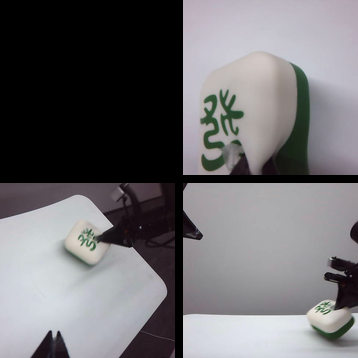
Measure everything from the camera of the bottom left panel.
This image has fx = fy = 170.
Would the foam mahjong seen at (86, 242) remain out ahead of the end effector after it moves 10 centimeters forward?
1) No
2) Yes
2
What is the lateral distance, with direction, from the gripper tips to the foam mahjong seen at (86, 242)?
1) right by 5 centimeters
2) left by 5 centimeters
1
